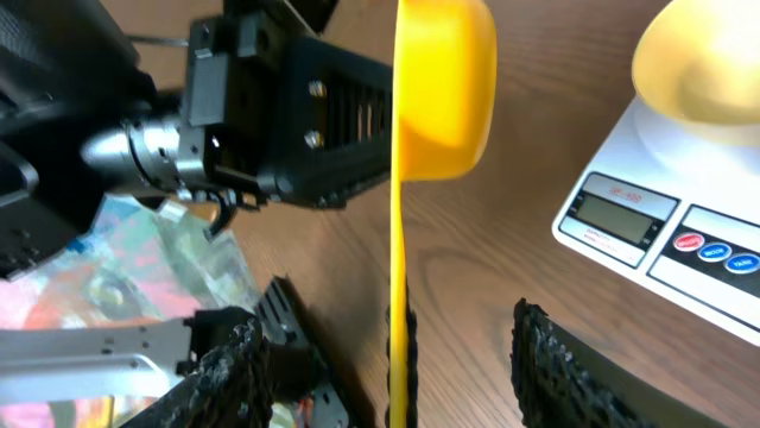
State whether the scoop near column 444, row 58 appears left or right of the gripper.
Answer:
right
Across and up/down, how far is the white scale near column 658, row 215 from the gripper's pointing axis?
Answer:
right 19.4 cm, down 4.1 cm
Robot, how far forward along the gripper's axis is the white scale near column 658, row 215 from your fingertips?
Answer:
16.8 cm
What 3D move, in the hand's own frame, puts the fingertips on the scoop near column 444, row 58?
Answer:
right 1.8 cm, up 6.6 cm, forward 3.7 cm
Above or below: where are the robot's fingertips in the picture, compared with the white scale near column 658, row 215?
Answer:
below
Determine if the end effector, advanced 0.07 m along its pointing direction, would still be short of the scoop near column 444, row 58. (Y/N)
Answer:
N
